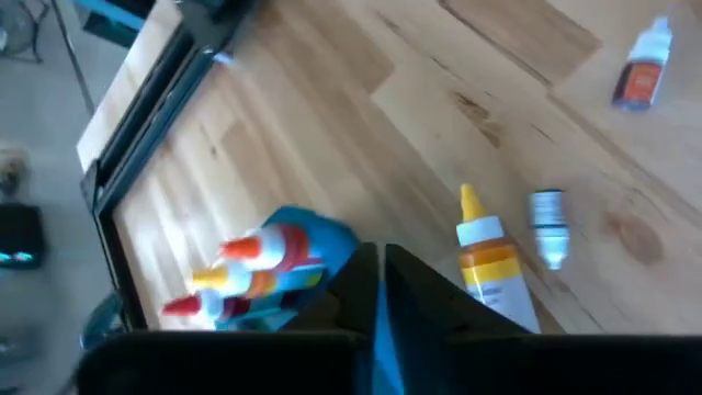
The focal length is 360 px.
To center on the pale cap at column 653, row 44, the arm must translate right.
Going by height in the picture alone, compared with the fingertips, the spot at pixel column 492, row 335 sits lower.
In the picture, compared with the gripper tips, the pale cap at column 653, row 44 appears higher.
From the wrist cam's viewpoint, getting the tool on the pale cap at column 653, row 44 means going up.
